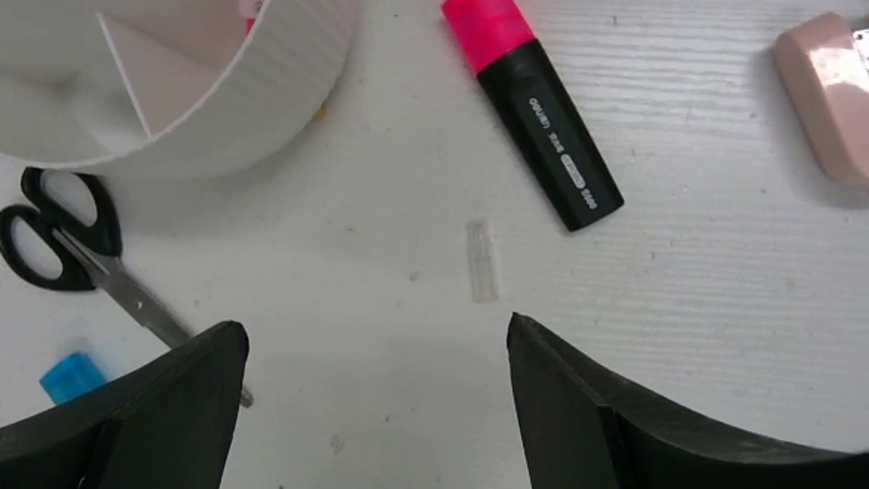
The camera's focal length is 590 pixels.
Of the tan eraser located at (825,73) and the pink-and-black highlighter, the one the claw is nearest to is the pink-and-black highlighter.
Along the gripper's pointing direction, the scissors lies ahead of the fingertips by 0.102 m.
In the left-right direction, the scissors is displaced from the claw by 0.143 m to the left.
